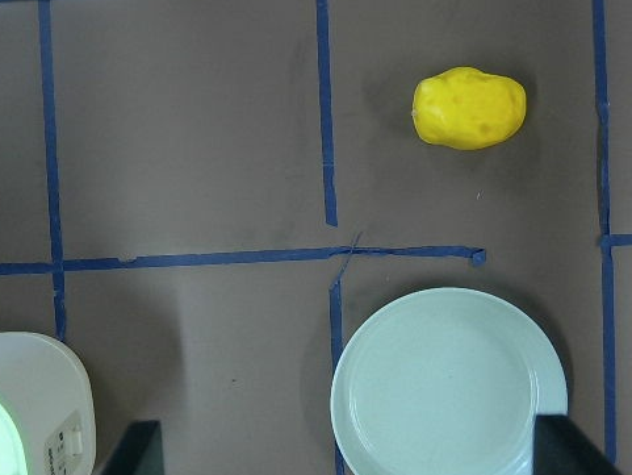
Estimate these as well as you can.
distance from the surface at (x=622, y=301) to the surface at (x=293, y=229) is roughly 29.4 centimetres
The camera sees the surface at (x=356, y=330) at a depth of 54.2 centimetres.
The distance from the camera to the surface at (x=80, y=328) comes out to 54.2 centimetres.
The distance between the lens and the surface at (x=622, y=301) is 53.9 centimetres.
